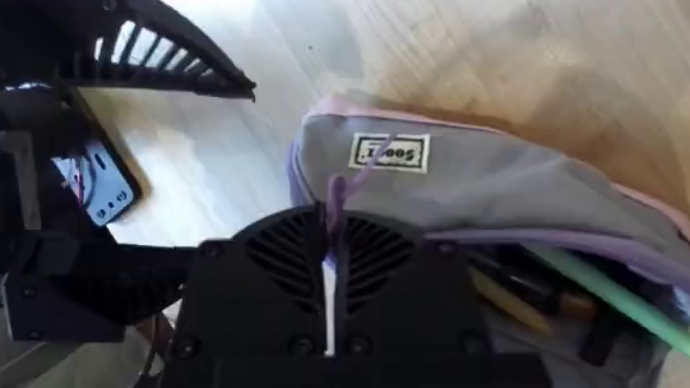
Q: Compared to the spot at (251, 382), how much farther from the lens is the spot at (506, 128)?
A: 166 millimeters
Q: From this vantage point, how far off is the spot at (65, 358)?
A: 1102 millimeters
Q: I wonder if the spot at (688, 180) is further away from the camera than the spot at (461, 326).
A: yes
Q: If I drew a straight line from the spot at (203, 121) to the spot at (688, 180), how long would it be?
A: 310 millimeters
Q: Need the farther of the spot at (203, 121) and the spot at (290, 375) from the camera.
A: the spot at (203, 121)
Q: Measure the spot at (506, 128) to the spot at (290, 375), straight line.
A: 212 millimeters
